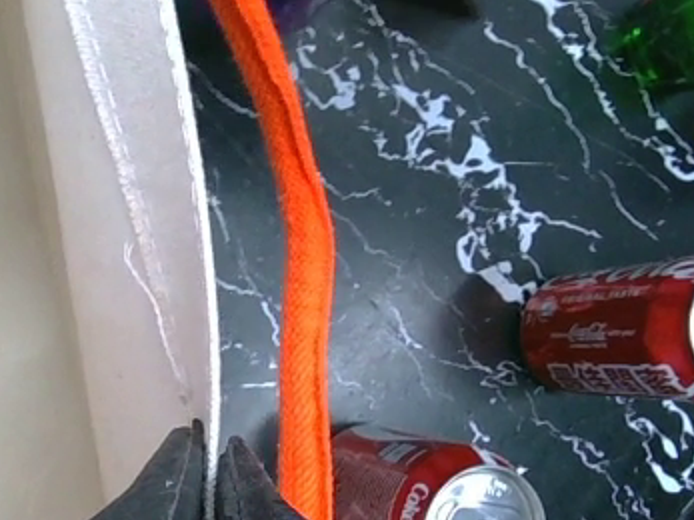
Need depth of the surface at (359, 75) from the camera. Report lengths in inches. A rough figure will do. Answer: 17 inches
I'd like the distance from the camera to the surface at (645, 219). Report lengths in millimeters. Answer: 492 millimeters
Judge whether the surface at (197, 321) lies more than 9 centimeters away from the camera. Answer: Yes
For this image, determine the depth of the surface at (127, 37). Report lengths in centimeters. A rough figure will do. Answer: 15 centimeters
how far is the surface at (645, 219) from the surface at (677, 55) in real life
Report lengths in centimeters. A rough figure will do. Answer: 9 centimeters
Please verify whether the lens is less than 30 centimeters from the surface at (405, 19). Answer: No
